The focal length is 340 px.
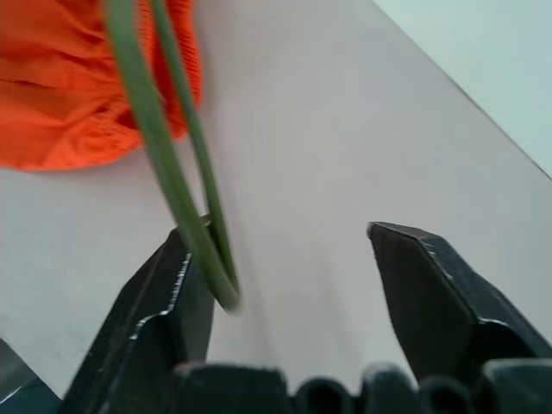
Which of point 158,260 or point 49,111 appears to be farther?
point 49,111

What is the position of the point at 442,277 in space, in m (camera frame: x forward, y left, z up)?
(0.066, -0.033, -0.014)

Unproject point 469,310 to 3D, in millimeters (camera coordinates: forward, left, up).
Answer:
(60, -35, -19)

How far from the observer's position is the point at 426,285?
0.070 metres

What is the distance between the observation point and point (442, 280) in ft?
0.215

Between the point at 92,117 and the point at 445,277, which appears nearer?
the point at 445,277

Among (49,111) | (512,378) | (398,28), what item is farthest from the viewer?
(398,28)

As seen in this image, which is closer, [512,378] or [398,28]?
[512,378]

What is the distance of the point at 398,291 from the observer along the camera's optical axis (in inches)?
3.26

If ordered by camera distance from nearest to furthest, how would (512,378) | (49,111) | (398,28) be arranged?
1. (512,378)
2. (49,111)
3. (398,28)

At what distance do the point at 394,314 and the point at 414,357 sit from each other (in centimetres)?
1.2

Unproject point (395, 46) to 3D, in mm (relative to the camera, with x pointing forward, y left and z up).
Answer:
(361, -133, 172)

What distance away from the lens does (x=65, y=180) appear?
0.716ft

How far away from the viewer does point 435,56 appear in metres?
0.372

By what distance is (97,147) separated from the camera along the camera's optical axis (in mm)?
216

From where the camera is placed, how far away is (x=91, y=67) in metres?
0.234

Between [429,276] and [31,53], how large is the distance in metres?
0.281

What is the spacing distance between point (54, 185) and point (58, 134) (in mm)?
32

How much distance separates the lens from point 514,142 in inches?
15.14

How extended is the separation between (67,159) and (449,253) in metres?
0.220

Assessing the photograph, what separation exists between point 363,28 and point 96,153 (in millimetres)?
287

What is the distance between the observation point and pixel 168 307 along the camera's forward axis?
6.1 centimetres
